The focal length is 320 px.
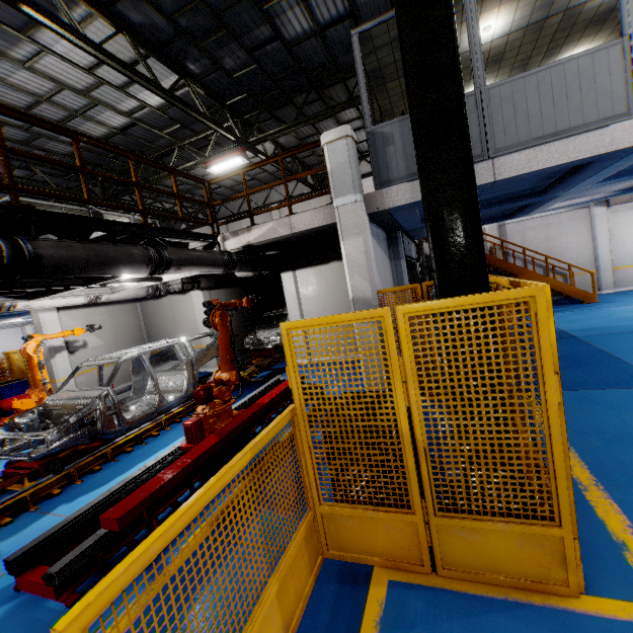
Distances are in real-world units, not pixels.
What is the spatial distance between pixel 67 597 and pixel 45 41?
1076cm

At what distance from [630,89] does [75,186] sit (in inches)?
754

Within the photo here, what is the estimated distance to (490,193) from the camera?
7.69 m

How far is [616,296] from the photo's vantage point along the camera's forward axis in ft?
44.6

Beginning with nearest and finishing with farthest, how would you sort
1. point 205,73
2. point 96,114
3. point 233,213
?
point 205,73, point 96,114, point 233,213

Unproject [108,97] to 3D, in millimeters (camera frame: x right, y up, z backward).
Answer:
(-6209, 6533, -9697)

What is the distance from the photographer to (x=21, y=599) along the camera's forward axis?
125 inches

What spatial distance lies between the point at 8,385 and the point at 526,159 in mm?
15372

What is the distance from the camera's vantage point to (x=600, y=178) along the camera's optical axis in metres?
7.35

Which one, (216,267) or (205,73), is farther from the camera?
(205,73)

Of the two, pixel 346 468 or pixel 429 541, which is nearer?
pixel 429 541

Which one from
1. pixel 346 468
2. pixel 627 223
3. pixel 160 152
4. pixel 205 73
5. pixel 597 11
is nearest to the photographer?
pixel 346 468

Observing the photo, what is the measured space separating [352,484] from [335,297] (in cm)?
828

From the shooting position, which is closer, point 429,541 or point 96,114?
point 429,541

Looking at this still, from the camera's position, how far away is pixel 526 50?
7.68 m

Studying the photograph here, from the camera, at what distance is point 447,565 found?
8.67ft

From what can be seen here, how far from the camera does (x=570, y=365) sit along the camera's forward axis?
267 inches

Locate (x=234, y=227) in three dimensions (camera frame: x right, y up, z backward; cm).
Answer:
(-538, 582, -2120)

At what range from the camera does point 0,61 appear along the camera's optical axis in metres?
7.79

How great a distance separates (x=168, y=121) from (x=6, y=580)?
41.6 feet

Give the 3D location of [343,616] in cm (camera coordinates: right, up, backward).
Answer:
(21, -229, -246)

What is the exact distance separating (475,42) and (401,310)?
5.96m

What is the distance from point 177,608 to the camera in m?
2.77
